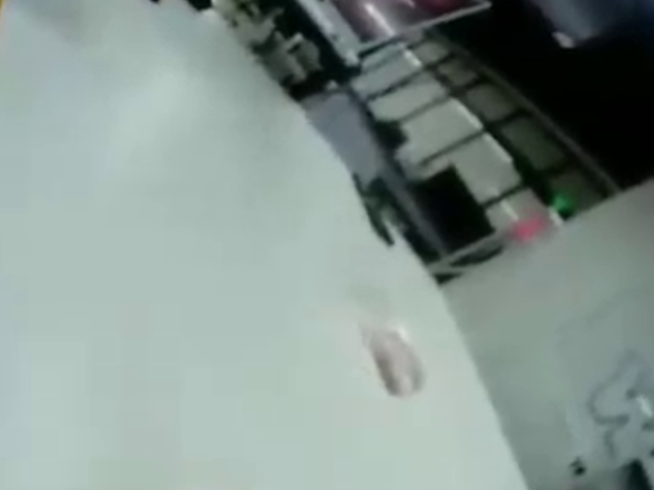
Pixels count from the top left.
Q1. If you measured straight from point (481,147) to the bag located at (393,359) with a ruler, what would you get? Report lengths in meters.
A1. 4.296 meters

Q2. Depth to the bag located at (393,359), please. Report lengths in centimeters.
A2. 39.7 centimeters

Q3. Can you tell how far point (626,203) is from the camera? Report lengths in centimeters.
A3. 245.6 centimeters

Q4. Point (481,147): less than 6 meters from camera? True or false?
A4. true

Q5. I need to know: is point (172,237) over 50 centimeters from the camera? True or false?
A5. false

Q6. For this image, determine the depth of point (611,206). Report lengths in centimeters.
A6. 250.9 centimeters

